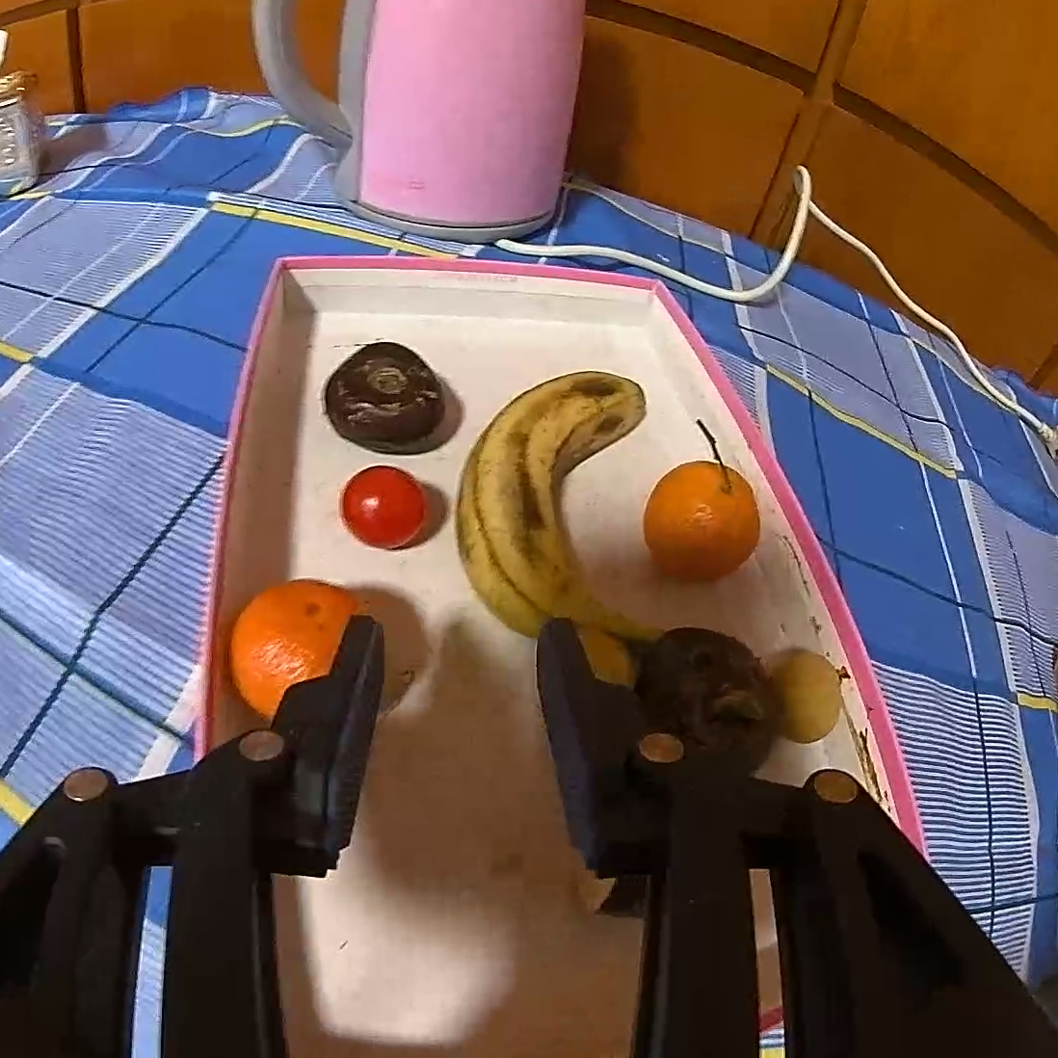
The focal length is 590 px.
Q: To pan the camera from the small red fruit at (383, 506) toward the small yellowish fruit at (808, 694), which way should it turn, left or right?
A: right
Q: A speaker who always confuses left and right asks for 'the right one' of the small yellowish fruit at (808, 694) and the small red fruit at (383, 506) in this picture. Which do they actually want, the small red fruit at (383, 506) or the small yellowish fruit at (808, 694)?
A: the small red fruit
